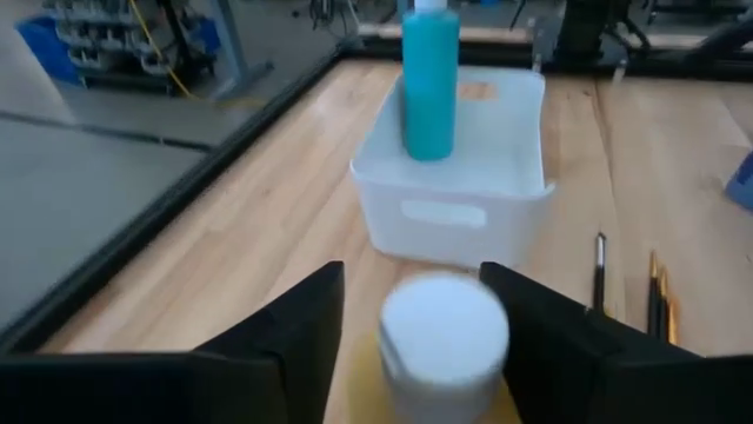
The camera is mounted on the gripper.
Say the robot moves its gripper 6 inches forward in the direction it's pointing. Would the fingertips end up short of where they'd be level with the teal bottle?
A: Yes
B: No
A
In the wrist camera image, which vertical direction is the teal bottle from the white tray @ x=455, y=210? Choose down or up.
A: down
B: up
B
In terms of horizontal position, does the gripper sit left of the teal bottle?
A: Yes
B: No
A
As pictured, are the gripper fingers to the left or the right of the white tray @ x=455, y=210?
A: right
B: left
B
